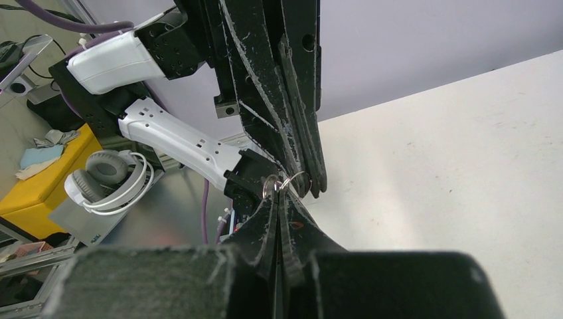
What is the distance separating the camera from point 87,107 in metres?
0.42

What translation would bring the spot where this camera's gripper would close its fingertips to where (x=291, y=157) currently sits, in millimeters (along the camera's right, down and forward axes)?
(6, -20, 14)

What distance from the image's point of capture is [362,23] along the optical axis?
60.8 centimetres

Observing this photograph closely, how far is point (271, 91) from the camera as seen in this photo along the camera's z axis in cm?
16.5

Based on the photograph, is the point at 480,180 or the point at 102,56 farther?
the point at 480,180

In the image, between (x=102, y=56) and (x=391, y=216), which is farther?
(x=391, y=216)

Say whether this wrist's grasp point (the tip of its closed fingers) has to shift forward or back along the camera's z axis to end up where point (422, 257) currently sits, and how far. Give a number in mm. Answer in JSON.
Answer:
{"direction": "back", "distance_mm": 117}

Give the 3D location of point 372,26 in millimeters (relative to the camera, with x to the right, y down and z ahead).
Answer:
(194, -291, 615)

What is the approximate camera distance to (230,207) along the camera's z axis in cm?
60.5

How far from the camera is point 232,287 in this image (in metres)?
0.03

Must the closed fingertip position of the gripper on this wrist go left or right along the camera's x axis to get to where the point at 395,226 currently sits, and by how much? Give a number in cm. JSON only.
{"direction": "right", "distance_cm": 18.1}

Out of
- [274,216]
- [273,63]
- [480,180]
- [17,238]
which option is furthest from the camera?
[17,238]

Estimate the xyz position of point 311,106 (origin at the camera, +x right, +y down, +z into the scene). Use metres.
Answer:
(0.017, -0.032, 0.167)

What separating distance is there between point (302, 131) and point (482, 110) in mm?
564

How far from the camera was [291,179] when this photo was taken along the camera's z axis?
0.542ft

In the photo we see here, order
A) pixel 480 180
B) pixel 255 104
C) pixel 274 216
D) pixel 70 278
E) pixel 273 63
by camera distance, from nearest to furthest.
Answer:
pixel 70 278 → pixel 274 216 → pixel 273 63 → pixel 255 104 → pixel 480 180

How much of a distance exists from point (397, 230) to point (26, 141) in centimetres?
282.0

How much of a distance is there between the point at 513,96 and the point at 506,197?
26.2cm

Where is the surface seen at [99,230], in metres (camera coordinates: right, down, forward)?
(-0.425, 0.161, 0.663)

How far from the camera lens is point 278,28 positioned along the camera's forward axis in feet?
0.54

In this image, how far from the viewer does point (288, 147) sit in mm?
164

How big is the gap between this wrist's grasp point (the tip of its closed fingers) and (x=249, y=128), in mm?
78

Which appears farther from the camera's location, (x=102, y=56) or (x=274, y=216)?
(x=102, y=56)

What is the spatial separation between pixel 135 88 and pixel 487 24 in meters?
0.72

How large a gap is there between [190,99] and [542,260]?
72.0 centimetres

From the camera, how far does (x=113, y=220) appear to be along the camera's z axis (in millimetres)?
671

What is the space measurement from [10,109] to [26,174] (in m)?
0.54
